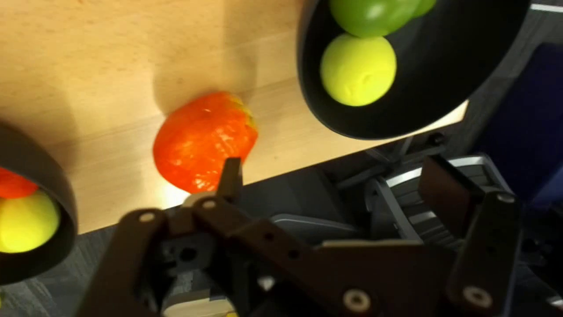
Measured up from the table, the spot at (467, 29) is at 2.3cm.
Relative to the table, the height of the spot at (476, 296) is 23.7cm.
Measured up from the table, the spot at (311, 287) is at 22.6cm.
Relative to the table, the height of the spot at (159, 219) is 18.8cm.
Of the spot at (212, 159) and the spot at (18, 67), the spot at (212, 159) is higher.
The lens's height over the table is 25.6cm.
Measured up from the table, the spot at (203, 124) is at 5.6cm.
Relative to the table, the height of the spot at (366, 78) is 5.8cm.
